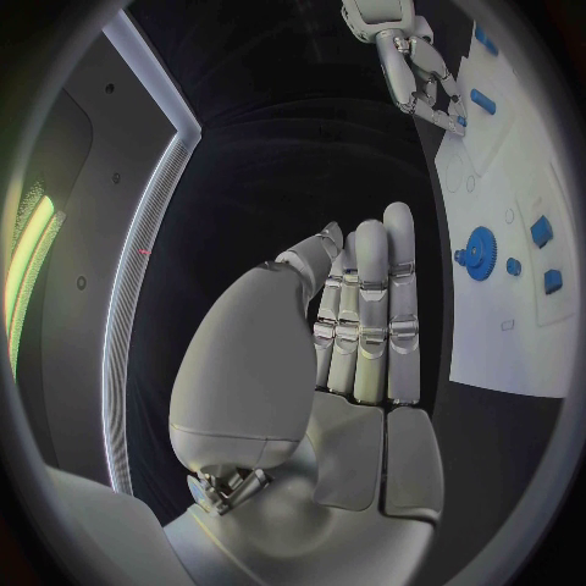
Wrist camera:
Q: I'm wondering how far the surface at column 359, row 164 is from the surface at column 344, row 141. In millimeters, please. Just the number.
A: 149
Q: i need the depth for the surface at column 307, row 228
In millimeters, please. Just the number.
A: 652
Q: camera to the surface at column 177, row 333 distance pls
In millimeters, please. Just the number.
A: 830
